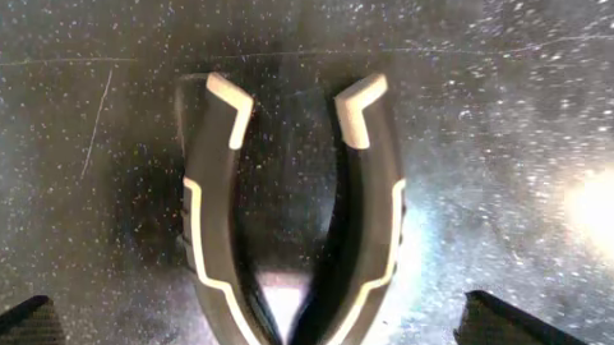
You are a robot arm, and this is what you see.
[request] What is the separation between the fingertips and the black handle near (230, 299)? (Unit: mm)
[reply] approx. 11 mm
